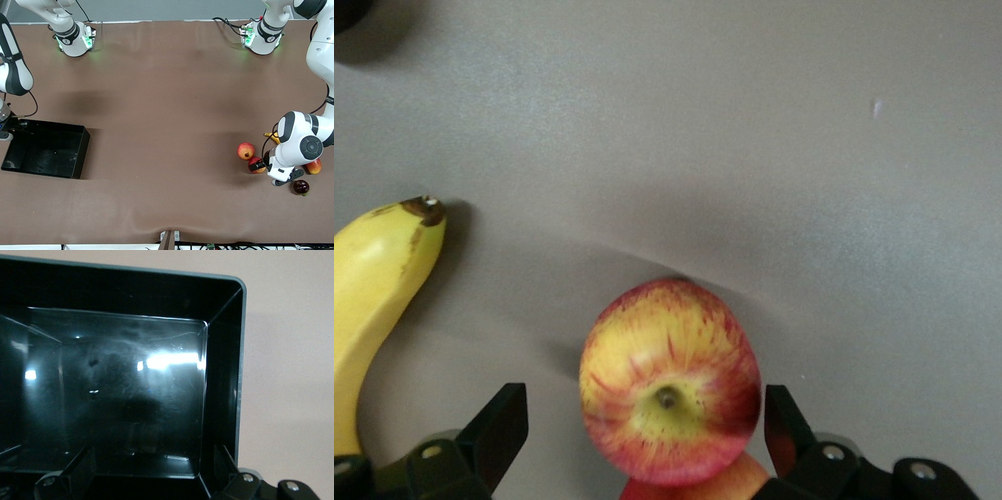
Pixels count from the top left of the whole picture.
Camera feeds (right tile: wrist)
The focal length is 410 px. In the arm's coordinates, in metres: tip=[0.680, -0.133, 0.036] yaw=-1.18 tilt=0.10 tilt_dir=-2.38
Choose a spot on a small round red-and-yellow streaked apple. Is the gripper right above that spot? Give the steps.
Small round red-and-yellow streaked apple: at (670, 394)
Going straight down, the gripper lands at: (645, 407)
Error right in the picture ≈ 0.009 m
Error up in the picture ≈ 0.018 m
Picture right, in the arm's axes = (cos(yaw), sin(yaw)) = (cos(-1.18), sin(-1.18)) = (0.381, -0.925)
Picture up, in the arm's axes = (-sin(yaw), cos(yaw)) = (0.925, 0.381)
Move = error right * picture right + error up * picture up = 0.009 * (0.381, -0.925) + 0.018 * (0.925, 0.381) = (0.020, -0.001) m
New position = tip + move = (0.680, -0.133) + (0.020, -0.001) = (0.700, -0.134) m
Distance to move = sqrt(0.020^2 + (-0.001)^2) = 0.02002 m
Lined up (within 0.02 m)? 0.02002 >= 0.02, so no
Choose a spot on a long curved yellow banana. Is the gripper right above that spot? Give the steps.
Long curved yellow banana: at (370, 302)
Going straight down, the gripper lands at: (645, 407)
Error right in the picture ≈ -0.108 m
Error up in the picture ≈ 0.045 m
Picture right, in the arm's axes = (cos(yaw), sin(yaw)) = (cos(-1.18), sin(-1.18)) = (0.381, -0.925)
Picture up, in the arm's axes = (-sin(yaw), cos(yaw)) = (0.925, 0.381)
Move = error right * picture right + error up * picture up = -0.108 * (0.381, -0.925) + 0.045 * (0.925, 0.381) = (0.000, 0.117) m
New position = tip + move = (0.680, -0.133) + (0.000, 0.117) = (0.680, -0.016) m
Distance to move = sqrt(0.000^2 + 0.117^2) = 0.117 m
Lined up (within 0.02 m)? 0.117 >= 0.02, so no
